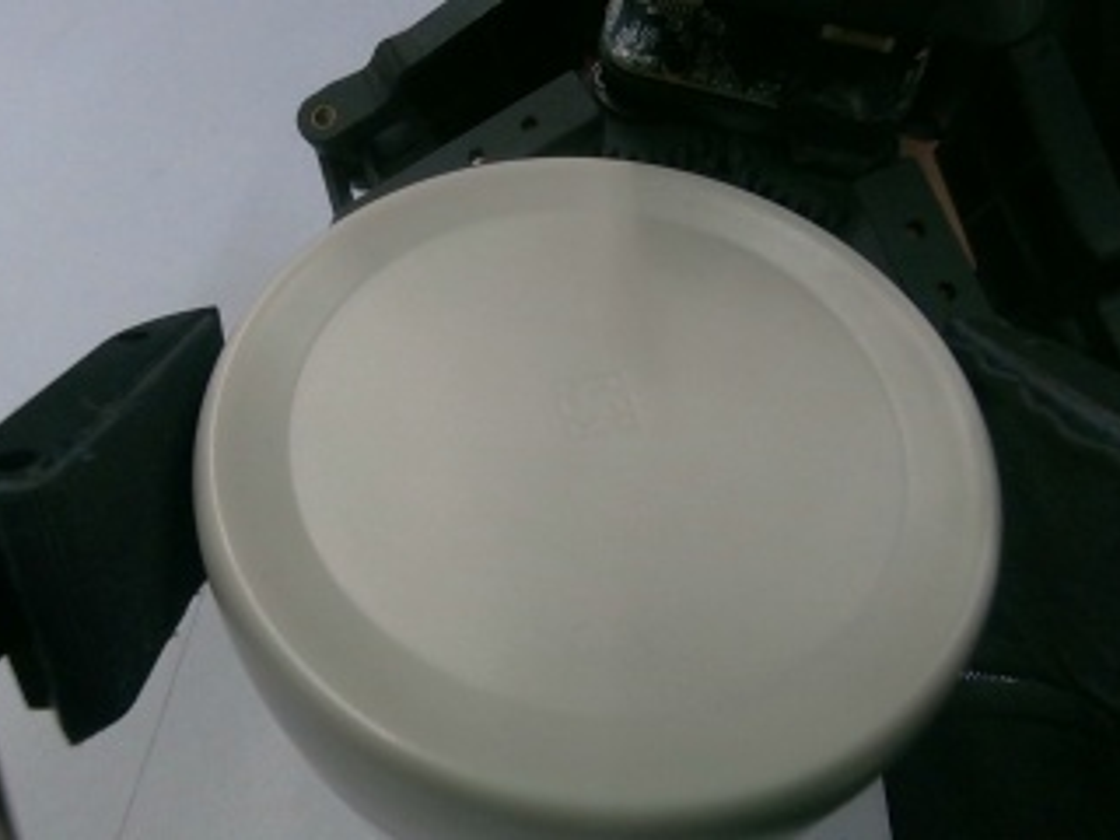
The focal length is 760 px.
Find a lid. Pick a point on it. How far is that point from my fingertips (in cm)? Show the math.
Where the fingertips would meet: at (562, 387), depth: about 10.8 cm
Lid: at (596, 484), depth: about 7.4 cm
Ahead = object depth - fingertip depth = 7.4 - 10.8 = -3.4 cm
Right of the fingertips: about 0.2 cm
Down from the fingertips: about 1.1 cm
Distance = sqrt(ahead^2 + right^2 + down^2) = sqrt((-3.4)^2 + 0.2^2 + 1.1^2) = 3.6 cm
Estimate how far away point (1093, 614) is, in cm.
7.4
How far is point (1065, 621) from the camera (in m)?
0.08
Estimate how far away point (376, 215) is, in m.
0.09
